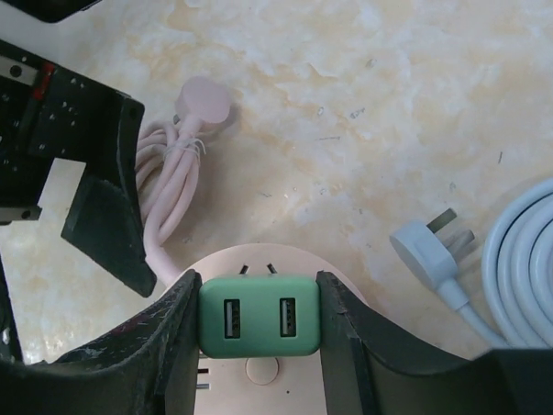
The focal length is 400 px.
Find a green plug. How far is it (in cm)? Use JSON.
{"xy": [259, 309], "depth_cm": 12.6}
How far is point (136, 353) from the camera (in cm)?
7.2
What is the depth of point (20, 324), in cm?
31.6
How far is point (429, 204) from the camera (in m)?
0.235
